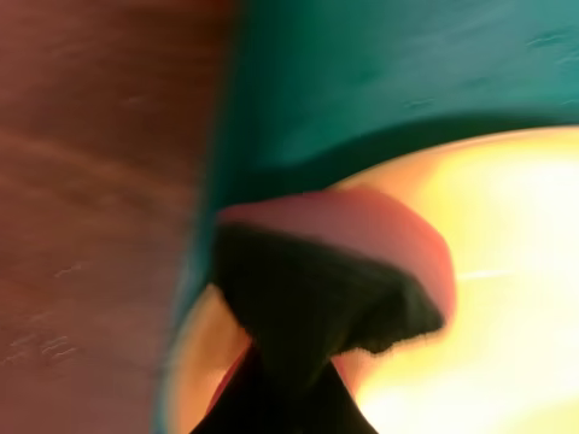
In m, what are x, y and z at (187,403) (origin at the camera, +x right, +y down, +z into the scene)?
(-0.032, 0.059, 0.122)

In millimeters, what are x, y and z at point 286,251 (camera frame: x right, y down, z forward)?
(-1, 8, 96)

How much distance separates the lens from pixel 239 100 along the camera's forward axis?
0.334ft

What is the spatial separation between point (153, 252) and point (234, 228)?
37 mm

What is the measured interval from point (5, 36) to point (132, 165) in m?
0.044

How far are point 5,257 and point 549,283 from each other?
0.552 ft

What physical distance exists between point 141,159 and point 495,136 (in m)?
0.094

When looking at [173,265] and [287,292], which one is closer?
[287,292]

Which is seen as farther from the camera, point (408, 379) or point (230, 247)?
point (408, 379)

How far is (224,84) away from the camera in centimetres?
10.0

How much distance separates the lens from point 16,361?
144 millimetres

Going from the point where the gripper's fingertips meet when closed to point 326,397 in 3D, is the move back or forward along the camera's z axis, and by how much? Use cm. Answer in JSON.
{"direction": "back", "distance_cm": 3.1}

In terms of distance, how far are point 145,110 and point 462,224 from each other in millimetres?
91

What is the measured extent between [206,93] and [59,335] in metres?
0.103

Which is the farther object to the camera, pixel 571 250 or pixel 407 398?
pixel 407 398

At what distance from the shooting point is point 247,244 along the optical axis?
0.321 ft

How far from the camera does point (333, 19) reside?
0.092m

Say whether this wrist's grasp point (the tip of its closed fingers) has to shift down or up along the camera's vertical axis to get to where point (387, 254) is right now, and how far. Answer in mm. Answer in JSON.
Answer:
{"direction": "up", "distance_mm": 24}

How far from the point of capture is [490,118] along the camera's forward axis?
0.098 metres

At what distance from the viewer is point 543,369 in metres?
0.122

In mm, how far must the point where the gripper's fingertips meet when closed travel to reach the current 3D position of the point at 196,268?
43

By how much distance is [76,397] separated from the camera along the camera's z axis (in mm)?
150

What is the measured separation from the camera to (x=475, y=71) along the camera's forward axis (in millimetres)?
94

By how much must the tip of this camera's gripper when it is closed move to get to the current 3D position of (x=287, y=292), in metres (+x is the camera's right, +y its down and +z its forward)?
(0.002, -0.016, 0.000)

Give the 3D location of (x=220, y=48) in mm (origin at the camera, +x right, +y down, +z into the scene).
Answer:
(-17, -42, 97)
